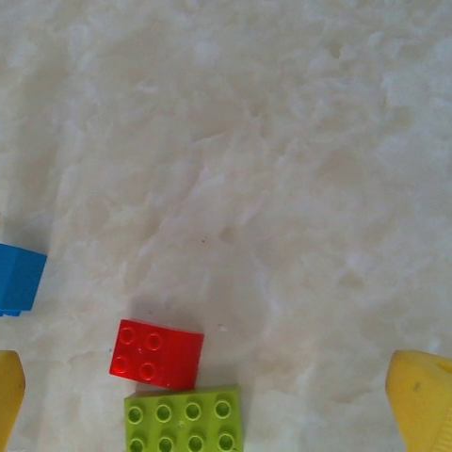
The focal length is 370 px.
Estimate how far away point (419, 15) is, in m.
0.250
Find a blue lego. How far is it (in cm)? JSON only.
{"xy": [3, 273], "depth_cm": 22.1}
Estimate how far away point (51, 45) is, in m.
0.293
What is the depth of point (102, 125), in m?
0.270
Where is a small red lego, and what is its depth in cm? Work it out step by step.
Pixel: (153, 355)
Edges: (115, 347), (198, 363)
Apparent size = √((198 - 115)² + (363 - 347)²) = 85 px
True size ≈ 4.9 cm
Depth = focal length × true size / apparent size = 370 × 4.9 / 85 = 21.3 cm
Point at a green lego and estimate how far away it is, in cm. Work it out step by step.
Pixel: (194, 421)
Edges: (125, 425), (240, 418)
Apparent size = √((240 - 125)² + (425 - 418)²) = 115 px
True size ≈ 6.3 cm
Depth = focal length × true size / apparent size = 370 × 6.3 / 115 = 20.3 cm
